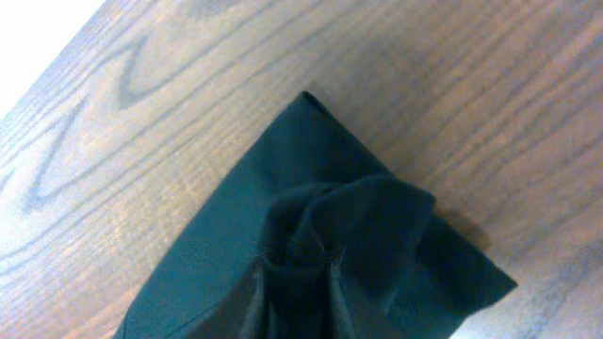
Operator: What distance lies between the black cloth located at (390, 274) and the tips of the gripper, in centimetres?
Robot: 4.7 cm.
